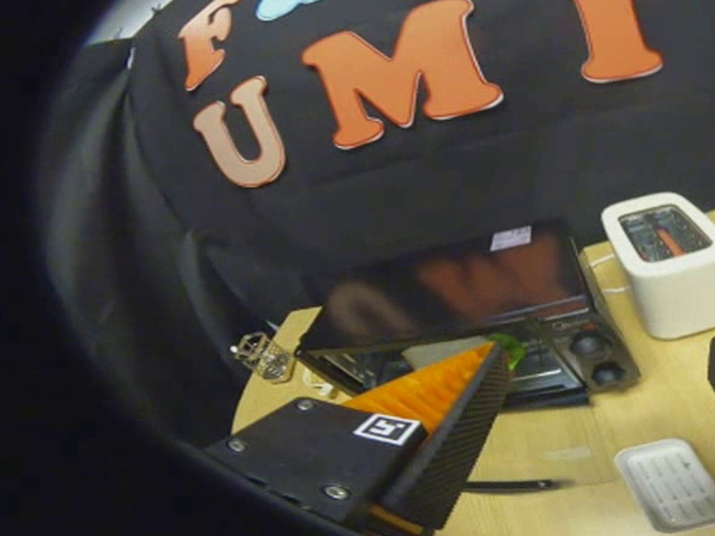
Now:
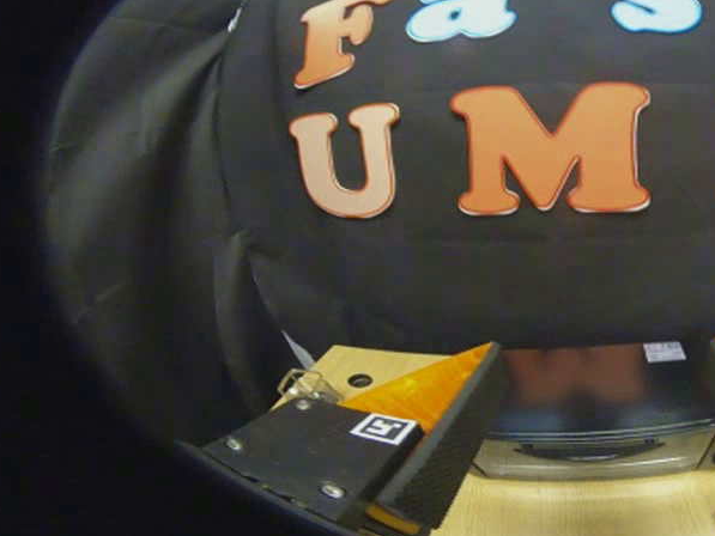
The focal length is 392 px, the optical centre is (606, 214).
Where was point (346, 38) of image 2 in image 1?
[214, 38]
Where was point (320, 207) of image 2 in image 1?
[236, 184]
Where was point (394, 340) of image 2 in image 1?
[331, 296]
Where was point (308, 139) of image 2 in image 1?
[208, 128]
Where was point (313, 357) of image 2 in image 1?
[279, 328]
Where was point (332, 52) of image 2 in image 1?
[206, 52]
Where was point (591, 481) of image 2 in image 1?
hidden
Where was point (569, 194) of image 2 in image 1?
[424, 106]
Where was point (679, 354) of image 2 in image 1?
[525, 239]
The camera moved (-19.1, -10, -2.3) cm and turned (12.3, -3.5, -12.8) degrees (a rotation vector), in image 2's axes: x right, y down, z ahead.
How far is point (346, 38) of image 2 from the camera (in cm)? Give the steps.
Same point in image 1: (214, 38)
Lens distortion: too large to triangulate
Depth by eye ~ 64.1 cm
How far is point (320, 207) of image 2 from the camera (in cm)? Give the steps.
Same point in image 1: (236, 184)
Lens distortion: too large to triangulate
Depth by eye ~ 73.6 cm
